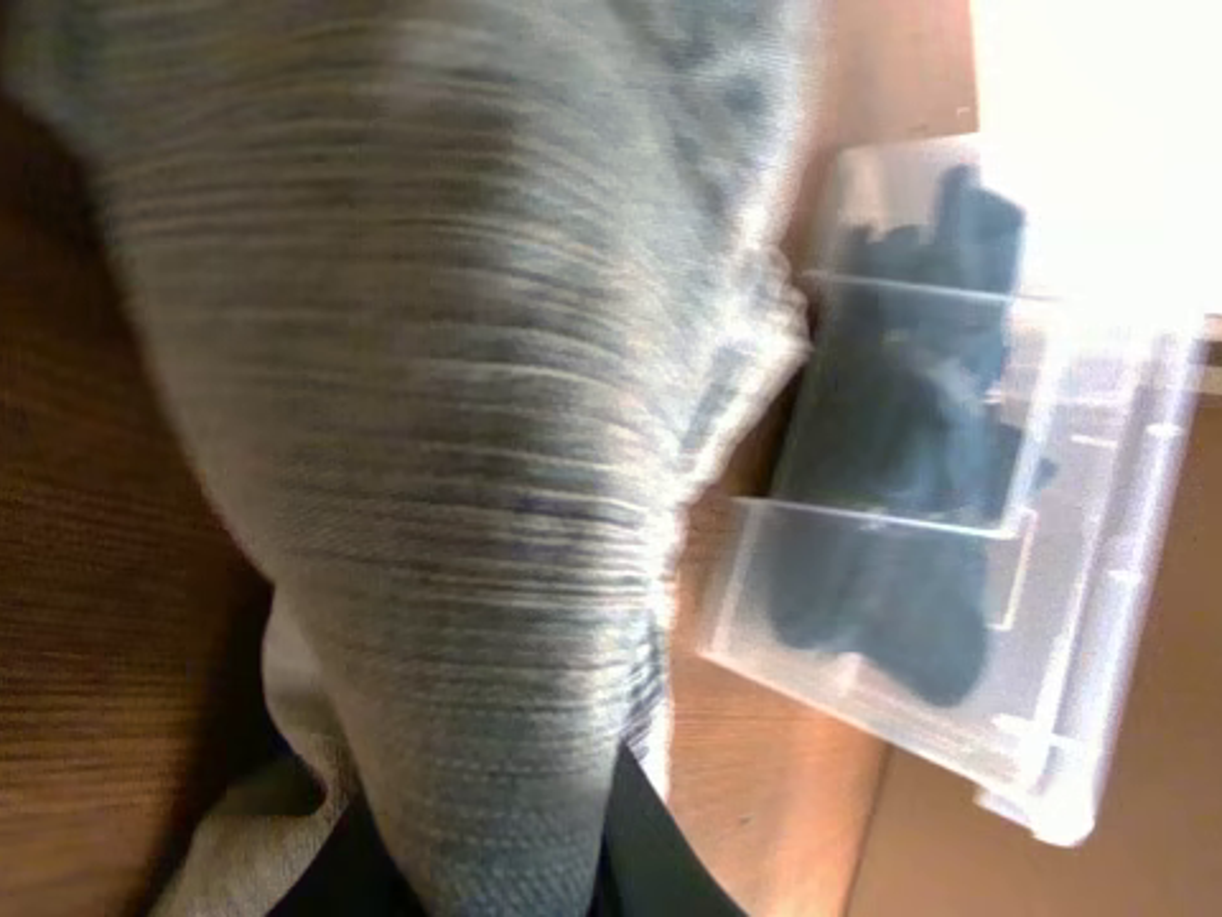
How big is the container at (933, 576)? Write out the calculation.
Physical size ≈ 20.6 cm
Opposite edges: (890, 740), (1045, 233)
Size in the image = √((1045 - 890)² + (740 - 233)²) = 530 px
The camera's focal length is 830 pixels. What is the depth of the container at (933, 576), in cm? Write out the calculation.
Depth = focal length · physical size / size in the image = 830 · 20.6 / 530 = 32.3 cm
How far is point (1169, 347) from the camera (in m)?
0.274
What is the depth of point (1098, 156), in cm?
32.6
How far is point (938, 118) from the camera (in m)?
0.515
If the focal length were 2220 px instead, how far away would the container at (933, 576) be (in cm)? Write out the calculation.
Depth = focal length · physical size / size in the image = 2220 · 20.6 / 530 = 86.3 cm
